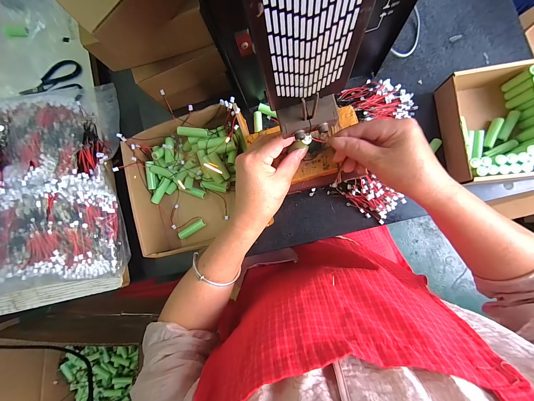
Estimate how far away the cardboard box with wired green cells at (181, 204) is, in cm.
40.2
